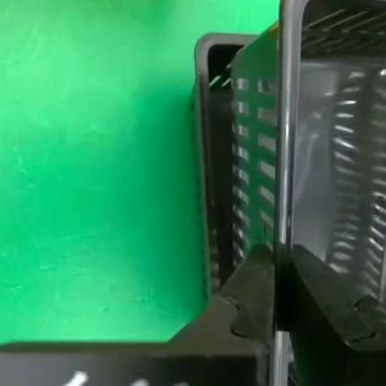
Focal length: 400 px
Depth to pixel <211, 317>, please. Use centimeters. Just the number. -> 6.5
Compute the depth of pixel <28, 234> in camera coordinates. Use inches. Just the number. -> 7.1
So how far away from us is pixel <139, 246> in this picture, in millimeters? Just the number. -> 196
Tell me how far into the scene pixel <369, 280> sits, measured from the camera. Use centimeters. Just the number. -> 18.3
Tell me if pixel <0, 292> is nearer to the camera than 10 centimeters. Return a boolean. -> False
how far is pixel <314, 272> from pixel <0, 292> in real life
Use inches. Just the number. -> 5.8
